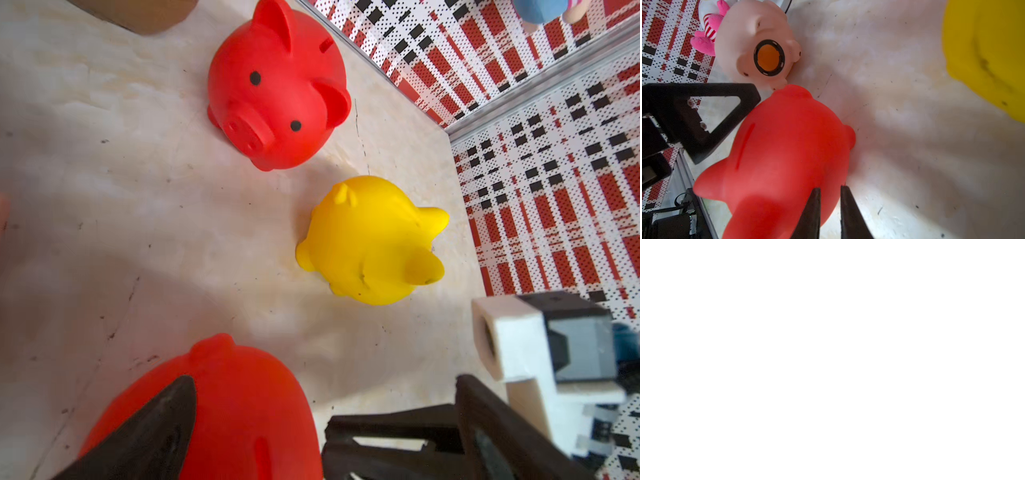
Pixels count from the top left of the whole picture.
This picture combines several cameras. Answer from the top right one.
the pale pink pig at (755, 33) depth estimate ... 172 millimetres
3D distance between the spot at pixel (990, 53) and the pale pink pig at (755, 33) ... 208 millimetres
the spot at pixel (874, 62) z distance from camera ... 174 millimetres
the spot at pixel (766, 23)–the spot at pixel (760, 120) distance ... 139 millimetres
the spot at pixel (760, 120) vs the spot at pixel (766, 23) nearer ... the spot at pixel (760, 120)
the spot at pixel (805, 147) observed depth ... 100 millimetres
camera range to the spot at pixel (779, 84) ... 215 millimetres
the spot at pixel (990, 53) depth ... 69 millimetres
